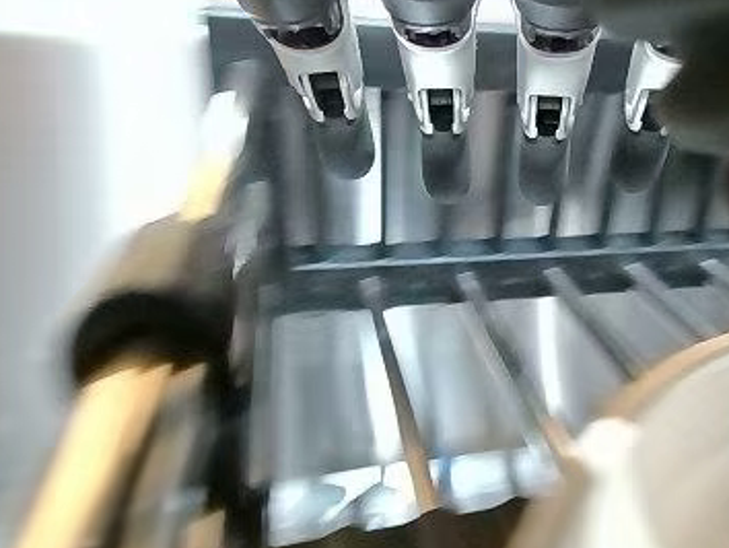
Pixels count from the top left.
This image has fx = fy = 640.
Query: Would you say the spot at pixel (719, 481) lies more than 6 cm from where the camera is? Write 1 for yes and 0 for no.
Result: 1
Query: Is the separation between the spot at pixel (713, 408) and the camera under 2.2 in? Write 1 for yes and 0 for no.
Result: 0
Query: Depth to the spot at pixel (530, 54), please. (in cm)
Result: Maybe 15.5 cm.
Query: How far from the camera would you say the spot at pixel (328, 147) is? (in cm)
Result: Around 17.3 cm.
